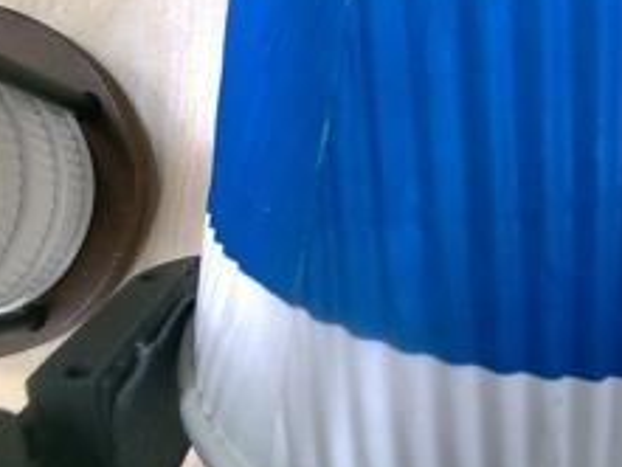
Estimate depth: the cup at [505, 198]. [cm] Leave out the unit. 4.7
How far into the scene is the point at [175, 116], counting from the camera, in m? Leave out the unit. 0.198
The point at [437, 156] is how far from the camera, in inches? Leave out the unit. 1.9
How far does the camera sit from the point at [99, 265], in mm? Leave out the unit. 189
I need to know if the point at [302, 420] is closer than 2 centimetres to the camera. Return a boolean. false
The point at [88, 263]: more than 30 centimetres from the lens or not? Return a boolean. false
